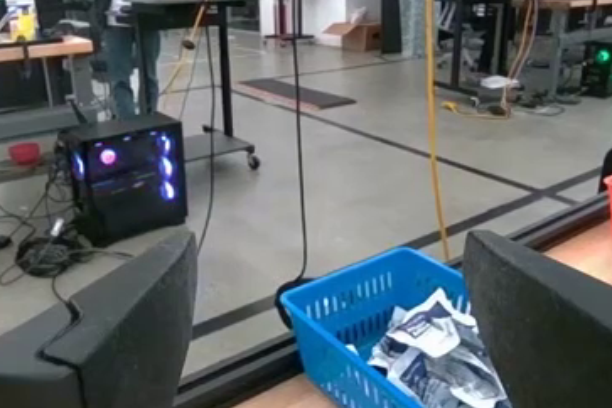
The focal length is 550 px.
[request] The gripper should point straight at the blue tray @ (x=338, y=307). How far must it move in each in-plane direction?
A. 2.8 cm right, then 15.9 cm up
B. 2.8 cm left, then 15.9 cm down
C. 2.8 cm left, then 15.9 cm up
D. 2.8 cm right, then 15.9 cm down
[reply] D. 2.8 cm right, then 15.9 cm down
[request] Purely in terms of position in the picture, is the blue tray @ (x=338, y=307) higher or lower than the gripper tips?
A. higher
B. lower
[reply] B. lower
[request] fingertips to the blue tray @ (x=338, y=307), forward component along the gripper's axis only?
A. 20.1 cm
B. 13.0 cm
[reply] A. 20.1 cm
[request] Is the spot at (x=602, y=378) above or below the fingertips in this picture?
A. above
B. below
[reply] B. below
